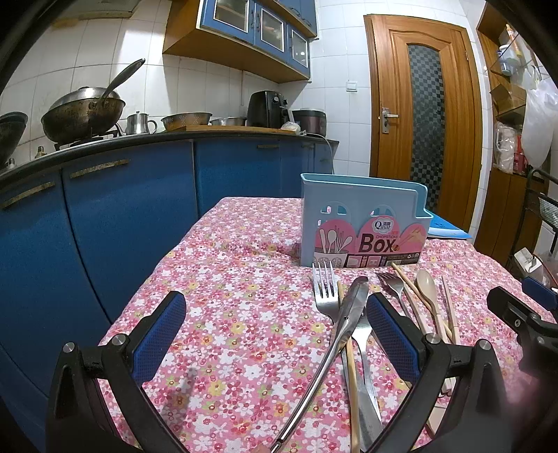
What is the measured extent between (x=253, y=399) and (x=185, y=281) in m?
0.17

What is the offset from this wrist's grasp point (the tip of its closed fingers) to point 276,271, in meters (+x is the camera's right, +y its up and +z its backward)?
(-0.002, -0.013, -0.129)

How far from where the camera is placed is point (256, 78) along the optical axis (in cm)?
131.9

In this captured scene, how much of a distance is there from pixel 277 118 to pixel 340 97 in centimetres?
64.3

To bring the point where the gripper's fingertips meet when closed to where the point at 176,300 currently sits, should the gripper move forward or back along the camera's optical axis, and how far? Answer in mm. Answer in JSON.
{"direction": "back", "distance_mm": 35}

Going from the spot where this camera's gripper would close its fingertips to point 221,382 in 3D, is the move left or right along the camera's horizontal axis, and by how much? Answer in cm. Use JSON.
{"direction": "left", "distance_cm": 4.0}

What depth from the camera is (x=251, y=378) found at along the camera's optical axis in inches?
4.94

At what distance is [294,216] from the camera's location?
0.45 m

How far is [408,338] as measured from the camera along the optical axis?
0.07 metres

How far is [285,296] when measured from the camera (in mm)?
213

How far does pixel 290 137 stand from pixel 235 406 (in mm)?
1034

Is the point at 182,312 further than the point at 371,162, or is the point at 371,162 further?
the point at 371,162

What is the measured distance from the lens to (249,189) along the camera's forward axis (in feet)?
2.68

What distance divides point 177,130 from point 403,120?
1350 millimetres

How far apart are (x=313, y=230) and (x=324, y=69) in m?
1.70

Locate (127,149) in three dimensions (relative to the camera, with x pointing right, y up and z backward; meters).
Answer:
(-0.355, 0.195, -0.385)

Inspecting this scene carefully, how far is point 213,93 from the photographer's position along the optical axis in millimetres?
1072

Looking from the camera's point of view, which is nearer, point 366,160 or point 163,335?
point 163,335

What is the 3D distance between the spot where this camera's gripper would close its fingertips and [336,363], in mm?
78

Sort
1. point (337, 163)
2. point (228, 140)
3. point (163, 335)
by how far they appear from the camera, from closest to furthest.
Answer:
point (163, 335) → point (228, 140) → point (337, 163)

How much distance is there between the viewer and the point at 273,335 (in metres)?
0.17

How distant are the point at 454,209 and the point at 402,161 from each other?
53.2 centimetres

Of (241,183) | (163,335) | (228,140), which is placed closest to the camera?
(163,335)

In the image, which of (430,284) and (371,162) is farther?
(371,162)

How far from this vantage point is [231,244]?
31.9cm

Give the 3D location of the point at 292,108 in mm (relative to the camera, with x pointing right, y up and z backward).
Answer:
(118, 1037, -1583)

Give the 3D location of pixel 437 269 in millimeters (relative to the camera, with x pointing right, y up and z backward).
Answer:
(229, -53, -243)
